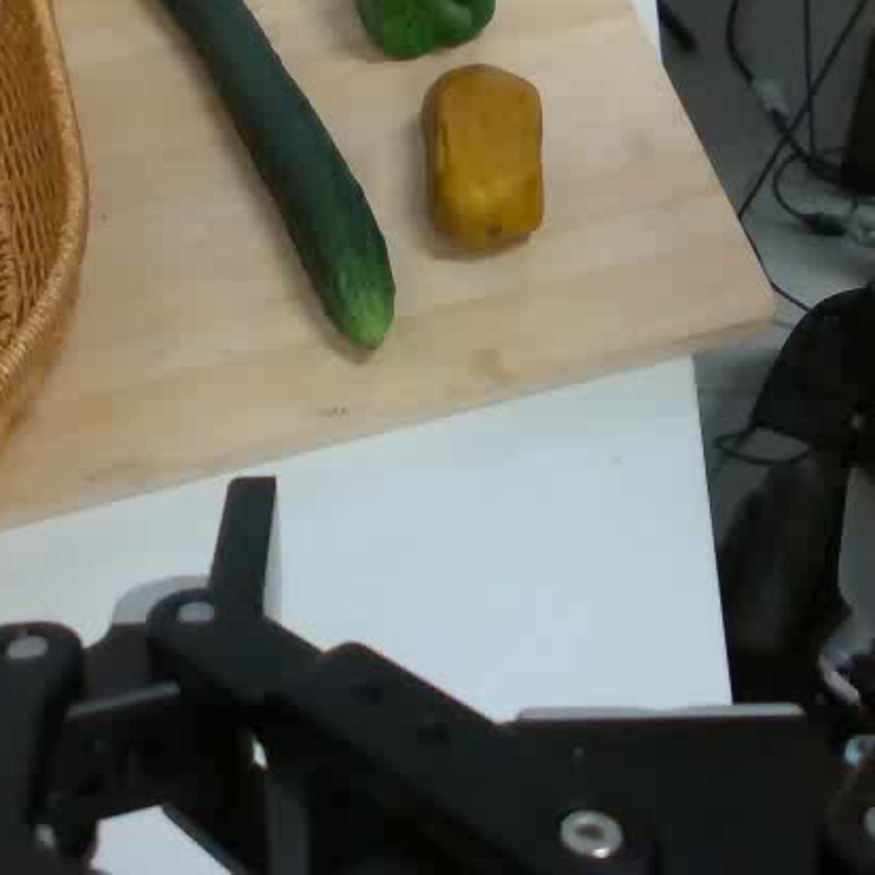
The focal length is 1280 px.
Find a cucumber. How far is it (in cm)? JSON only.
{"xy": [318, 195], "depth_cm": 57.3}
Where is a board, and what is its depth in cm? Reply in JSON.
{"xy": [206, 365], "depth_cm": 57.6}
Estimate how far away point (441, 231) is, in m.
0.606
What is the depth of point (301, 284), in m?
0.596
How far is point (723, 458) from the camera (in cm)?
114.5
